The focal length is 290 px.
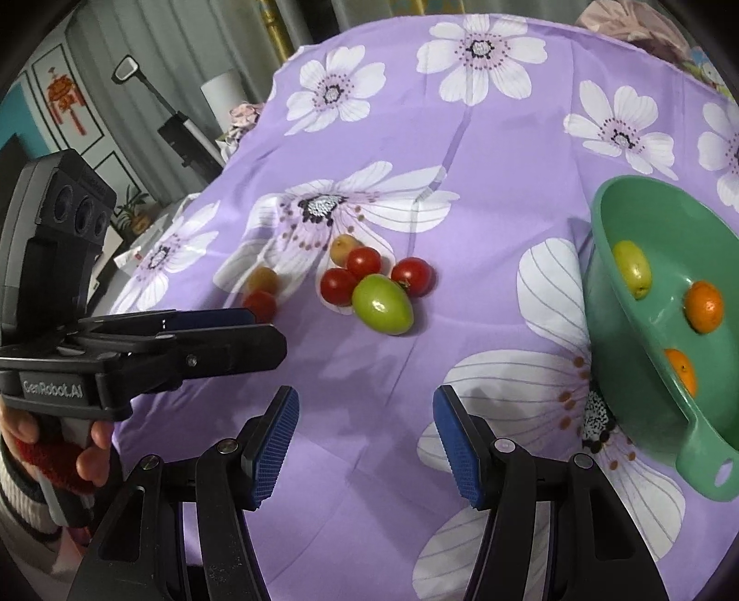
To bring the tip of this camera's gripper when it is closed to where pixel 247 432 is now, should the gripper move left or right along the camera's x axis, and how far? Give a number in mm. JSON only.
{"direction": "left", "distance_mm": 41}

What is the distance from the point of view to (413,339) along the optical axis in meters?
0.182

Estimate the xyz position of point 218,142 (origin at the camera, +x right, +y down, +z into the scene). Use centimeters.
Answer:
(-45.3, -52.8, 65.2)

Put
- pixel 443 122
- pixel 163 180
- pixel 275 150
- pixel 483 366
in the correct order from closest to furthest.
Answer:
pixel 483 366 < pixel 443 122 < pixel 275 150 < pixel 163 180

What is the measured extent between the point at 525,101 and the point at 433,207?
0.382 m

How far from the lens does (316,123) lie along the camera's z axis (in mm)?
496

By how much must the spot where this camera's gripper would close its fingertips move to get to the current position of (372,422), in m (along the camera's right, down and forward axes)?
(0.002, 0.024, 0.028)

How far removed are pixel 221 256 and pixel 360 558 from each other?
327mm

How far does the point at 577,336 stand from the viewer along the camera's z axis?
0.120 m

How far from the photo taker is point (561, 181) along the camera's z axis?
0.223m

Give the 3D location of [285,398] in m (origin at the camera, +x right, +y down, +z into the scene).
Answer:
(-0.032, 0.031, 0.103)

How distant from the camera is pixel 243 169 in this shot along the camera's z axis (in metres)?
0.445

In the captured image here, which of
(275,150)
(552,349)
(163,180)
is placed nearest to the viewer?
(552,349)

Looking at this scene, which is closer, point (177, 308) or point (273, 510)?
point (273, 510)

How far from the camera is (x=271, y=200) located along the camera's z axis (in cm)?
27.7

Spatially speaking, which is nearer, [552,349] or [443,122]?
[552,349]

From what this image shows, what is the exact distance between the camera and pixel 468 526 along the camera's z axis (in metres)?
0.101

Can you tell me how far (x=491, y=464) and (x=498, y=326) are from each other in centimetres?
10.9

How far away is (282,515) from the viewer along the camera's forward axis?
0.130 metres

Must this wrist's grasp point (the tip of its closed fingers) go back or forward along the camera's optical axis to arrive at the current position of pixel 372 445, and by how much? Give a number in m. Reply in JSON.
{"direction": "forward", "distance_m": 0.019}

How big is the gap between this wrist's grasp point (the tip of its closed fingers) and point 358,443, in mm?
42

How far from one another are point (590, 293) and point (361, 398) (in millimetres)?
149

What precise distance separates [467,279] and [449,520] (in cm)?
15.2

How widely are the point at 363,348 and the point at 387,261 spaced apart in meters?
0.076

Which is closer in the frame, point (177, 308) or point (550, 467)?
point (550, 467)

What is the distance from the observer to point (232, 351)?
98 millimetres

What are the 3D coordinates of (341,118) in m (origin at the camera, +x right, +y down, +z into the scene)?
(-0.056, -0.408, 0.480)
